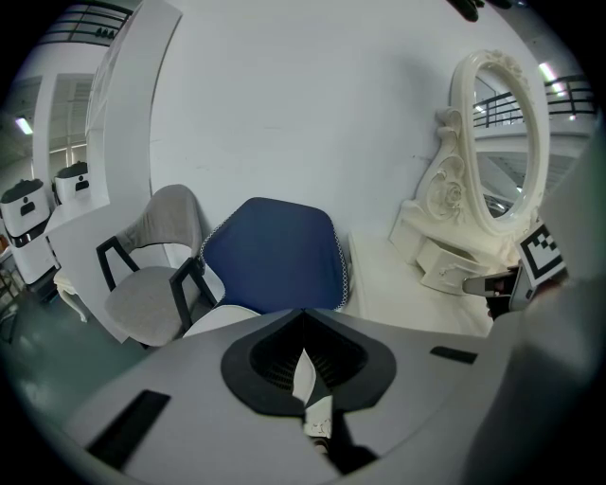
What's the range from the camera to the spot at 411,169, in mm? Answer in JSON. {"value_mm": 310}
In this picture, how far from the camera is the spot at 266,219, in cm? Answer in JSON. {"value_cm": 41.5}
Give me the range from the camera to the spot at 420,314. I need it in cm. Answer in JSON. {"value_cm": 16.4}
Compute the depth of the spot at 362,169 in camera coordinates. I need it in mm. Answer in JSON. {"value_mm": 345}
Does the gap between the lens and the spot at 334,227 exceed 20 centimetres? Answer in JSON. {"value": true}
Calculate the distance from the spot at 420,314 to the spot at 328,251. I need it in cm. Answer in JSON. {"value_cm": 25.4}
